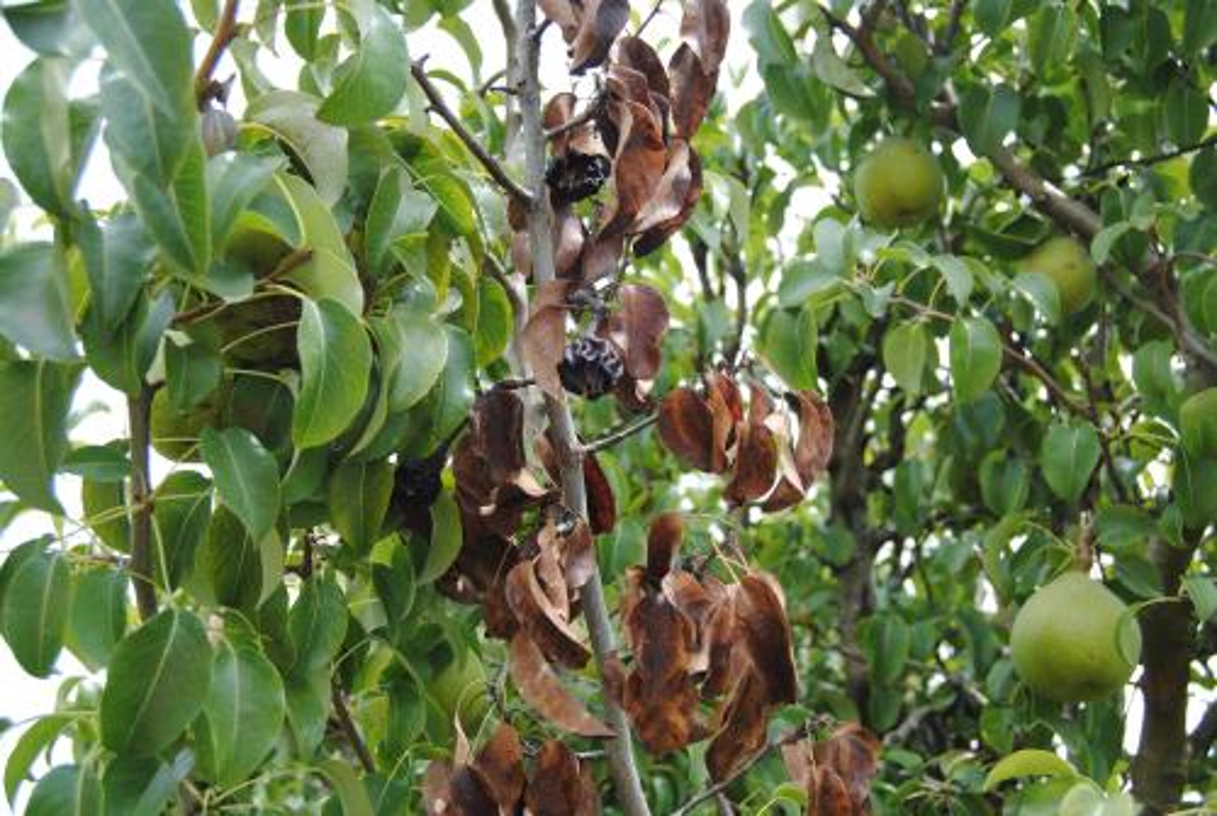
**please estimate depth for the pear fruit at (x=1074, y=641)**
Approximately 1602 millimeters.

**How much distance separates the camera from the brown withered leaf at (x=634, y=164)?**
Approximately 1133 millimeters.

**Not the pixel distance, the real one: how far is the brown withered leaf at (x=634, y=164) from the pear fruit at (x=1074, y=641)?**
Approximately 584 millimeters.

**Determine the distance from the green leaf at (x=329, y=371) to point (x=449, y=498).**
Approximately 156 millimeters.

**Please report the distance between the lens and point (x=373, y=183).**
Approximately 1180 millimeters.

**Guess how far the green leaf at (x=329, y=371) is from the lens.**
Approximately 1072 millimeters.

